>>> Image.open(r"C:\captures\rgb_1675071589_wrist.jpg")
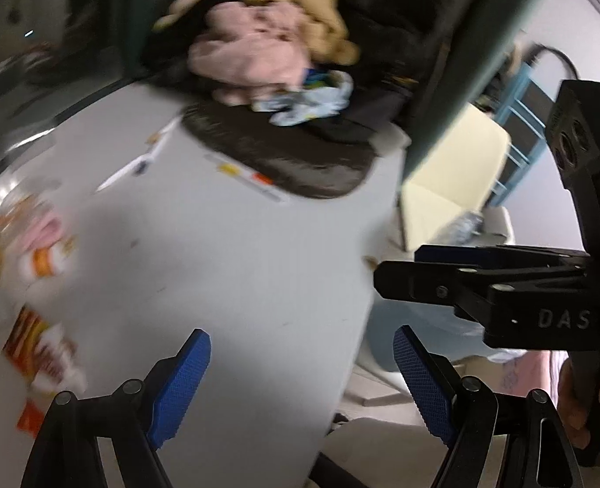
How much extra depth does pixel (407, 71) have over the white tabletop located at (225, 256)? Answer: 10 cm
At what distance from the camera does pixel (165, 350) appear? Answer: 27 cm
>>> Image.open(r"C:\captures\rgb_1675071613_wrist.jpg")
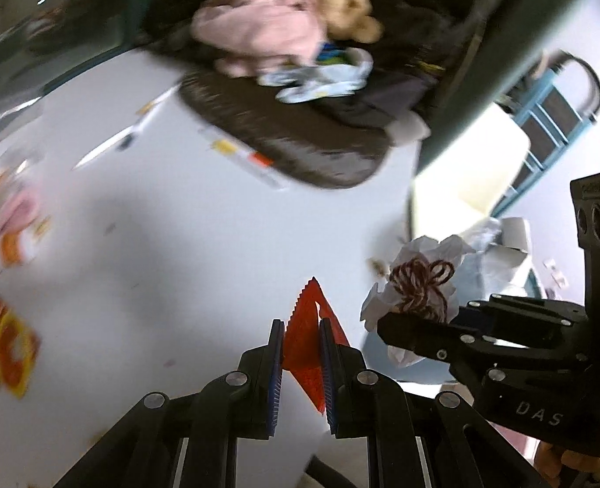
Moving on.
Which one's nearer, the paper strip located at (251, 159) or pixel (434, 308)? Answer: Pixel (434, 308)
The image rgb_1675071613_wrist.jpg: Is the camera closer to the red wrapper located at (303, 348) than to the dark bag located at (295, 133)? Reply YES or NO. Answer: YES
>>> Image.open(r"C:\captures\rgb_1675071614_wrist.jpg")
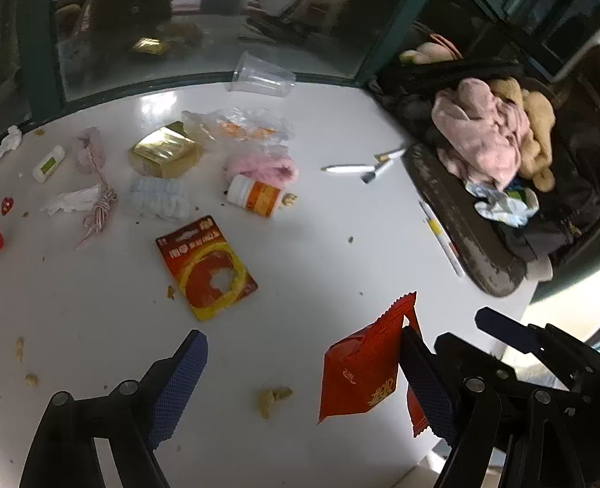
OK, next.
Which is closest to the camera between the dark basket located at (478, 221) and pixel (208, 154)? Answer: Pixel (208, 154)
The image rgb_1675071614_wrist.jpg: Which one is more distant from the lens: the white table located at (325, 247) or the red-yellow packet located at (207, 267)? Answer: The white table
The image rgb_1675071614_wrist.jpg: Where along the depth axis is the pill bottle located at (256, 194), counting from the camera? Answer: 34 cm
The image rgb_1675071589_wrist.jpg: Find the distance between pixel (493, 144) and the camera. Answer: 76 cm
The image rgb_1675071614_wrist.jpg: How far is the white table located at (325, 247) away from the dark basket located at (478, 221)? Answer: 38 cm
